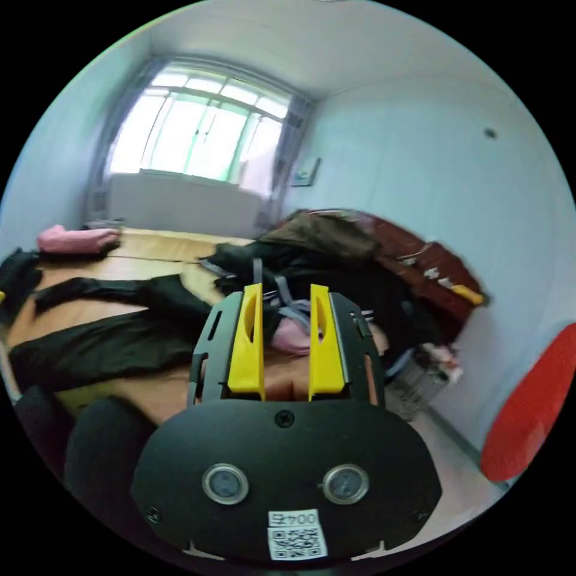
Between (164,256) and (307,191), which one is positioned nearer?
(164,256)

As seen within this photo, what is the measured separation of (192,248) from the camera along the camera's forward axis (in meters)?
1.080

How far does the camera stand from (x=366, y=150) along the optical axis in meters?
1.213

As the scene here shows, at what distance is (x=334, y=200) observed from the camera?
1.593 metres

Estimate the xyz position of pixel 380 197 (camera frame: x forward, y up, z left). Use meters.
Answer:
(1.192, 0.831, -0.791)

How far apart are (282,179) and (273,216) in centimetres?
58.9

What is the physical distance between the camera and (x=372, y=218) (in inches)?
44.29

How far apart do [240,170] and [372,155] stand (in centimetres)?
171.3

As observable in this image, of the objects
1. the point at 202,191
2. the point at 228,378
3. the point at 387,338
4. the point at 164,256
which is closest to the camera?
the point at 228,378

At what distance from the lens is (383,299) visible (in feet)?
1.933

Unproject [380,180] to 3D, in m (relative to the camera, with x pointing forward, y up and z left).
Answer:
(1.167, 1.008, -0.808)

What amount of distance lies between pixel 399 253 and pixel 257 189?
2.089 m

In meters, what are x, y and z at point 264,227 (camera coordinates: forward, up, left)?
(2.376, 0.983, 0.374)

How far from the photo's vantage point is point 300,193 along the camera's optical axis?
2023 mm

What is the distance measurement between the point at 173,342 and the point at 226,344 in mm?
380

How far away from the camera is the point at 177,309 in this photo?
1.362ft

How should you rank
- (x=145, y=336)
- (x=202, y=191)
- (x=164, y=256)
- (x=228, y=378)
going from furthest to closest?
(x=202, y=191) → (x=164, y=256) → (x=145, y=336) → (x=228, y=378)

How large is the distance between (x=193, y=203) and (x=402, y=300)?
7.901ft

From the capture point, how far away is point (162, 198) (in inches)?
61.66

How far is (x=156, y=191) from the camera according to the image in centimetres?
148.3

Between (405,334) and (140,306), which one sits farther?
(405,334)

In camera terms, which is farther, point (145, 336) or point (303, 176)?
point (303, 176)

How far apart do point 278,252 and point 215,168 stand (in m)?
2.060
